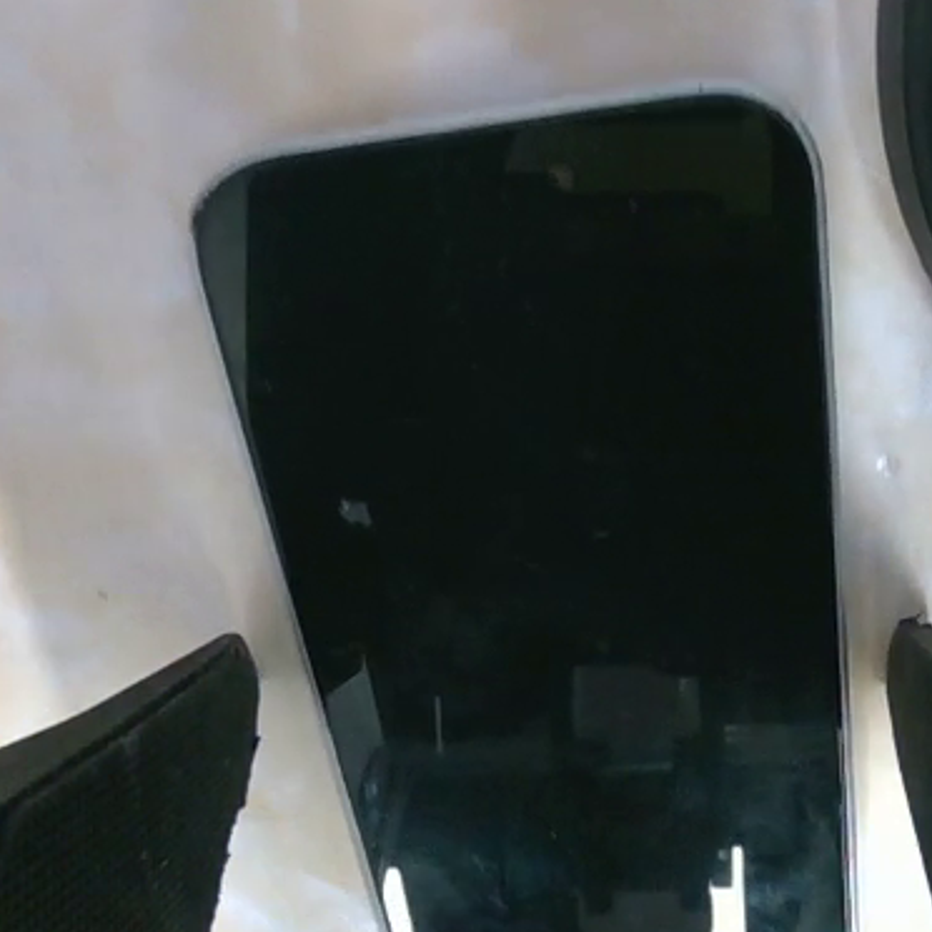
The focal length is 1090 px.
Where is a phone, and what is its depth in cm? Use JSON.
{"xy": [519, 299], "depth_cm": 12.5}
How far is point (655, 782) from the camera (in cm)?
15.2
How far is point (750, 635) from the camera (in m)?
0.14
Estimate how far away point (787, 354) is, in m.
0.13
